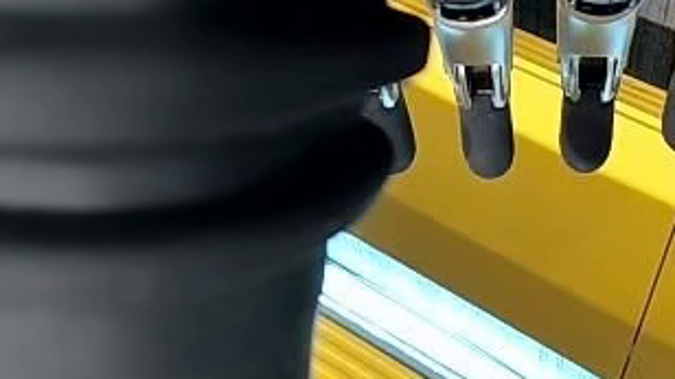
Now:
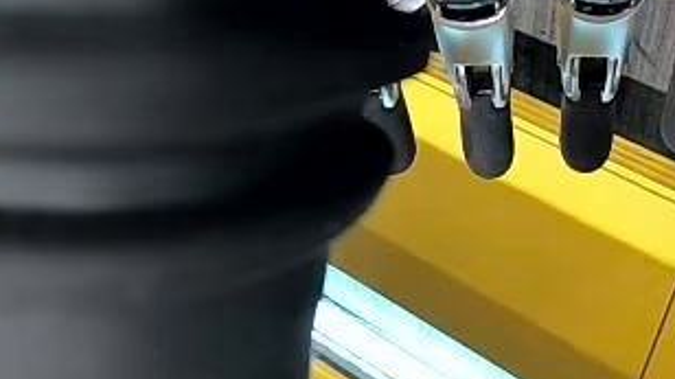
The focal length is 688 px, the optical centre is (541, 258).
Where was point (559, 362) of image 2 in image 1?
[557, 310]
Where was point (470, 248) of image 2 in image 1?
[461, 195]
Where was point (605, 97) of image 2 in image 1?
on the gripper
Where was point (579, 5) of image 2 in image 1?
on the gripper
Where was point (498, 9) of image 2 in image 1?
on the gripper
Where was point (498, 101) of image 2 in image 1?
on the gripper
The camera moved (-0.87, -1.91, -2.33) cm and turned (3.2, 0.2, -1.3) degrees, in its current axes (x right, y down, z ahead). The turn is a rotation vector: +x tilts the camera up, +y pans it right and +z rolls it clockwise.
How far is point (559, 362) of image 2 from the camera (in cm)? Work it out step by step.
In image 1: (557, 310)
Lens distortion: small
Without the rotation = (557, 310) rotated by (-3.2, -0.2, 1.3) degrees = (553, 349)
Parallax in y = 349 - 362 = -13 px
Pixels from centre = 349 - 258 = 91 px
Depth = (focal length × move down - pixels from centre × move ahead) / parallax = (688 × (-1.91) - 91 × (-2.33)) / (-13) = (-1314.08 - (-212.03)) / (-13) = -1102.05 / (-13) = 84.8 cm
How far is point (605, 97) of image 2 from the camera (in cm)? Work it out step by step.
In image 1: it moves with the camera, so can't triangulate
Depth ≈ 17.9 cm
